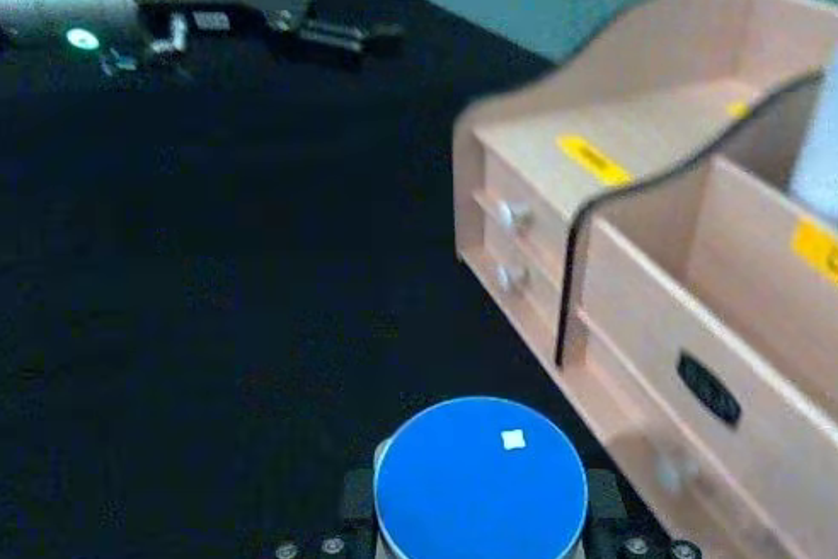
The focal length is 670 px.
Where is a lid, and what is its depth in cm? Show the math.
Location: (481, 495)
Edges: (375, 493), (586, 493)
Apparent size = 586 − 375 = 211 px
Physical size ≈ 4.5 cm
Distance = focal length × physical size / apparent size = 670 × 4.5 / 211 = 14.3 cm
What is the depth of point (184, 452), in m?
0.29
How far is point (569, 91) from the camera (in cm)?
36.2
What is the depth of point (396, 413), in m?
0.31
